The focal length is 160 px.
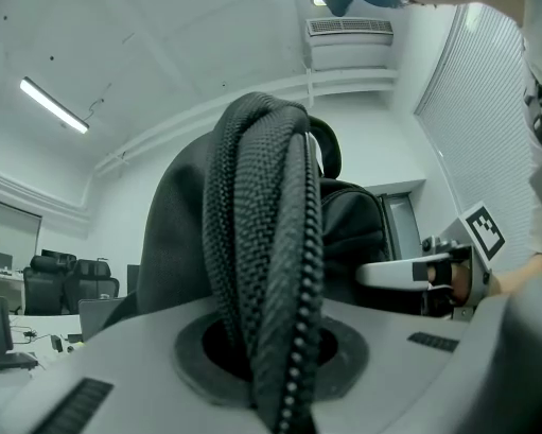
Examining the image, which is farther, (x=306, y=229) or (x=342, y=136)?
(x=342, y=136)

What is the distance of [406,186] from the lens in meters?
1.330

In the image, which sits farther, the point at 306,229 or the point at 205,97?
the point at 205,97

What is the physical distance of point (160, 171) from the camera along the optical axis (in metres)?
1.889

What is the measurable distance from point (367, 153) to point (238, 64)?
5.814ft

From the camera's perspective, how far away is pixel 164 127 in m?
1.499

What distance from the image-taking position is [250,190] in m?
0.063

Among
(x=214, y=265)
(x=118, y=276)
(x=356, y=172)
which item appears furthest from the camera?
(x=118, y=276)

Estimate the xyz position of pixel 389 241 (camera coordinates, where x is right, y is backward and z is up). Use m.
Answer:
(1.125, -1.334, -0.237)

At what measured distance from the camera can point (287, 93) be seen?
1.390 meters

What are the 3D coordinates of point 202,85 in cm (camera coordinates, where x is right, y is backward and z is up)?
(-86.6, -157.9, 169.7)

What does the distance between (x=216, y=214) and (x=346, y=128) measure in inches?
74.82

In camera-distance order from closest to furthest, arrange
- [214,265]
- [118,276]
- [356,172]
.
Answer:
[214,265] < [356,172] < [118,276]

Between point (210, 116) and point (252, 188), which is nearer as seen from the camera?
point (252, 188)

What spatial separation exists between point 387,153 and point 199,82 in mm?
2331

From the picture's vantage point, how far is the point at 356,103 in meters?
1.551

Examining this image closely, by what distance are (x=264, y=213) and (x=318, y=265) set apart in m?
0.031

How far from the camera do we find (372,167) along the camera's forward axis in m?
1.350

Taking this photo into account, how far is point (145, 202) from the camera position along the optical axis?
181.5 centimetres

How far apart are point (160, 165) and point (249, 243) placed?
2.544 metres

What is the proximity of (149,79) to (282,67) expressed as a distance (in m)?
1.701

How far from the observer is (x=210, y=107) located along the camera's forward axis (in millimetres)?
1388

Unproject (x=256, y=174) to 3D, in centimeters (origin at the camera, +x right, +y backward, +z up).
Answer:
(-0.6, -6.4, 1.8)
